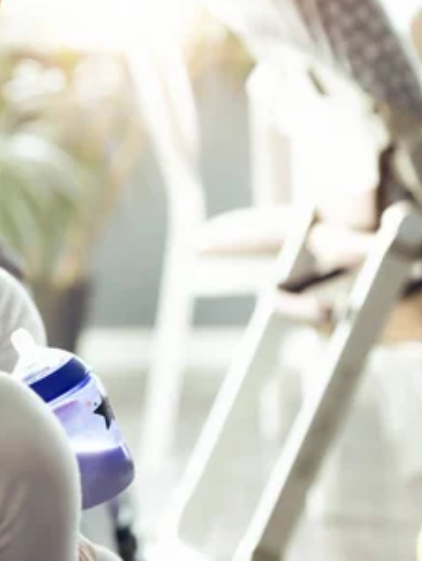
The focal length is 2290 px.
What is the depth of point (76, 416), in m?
1.521
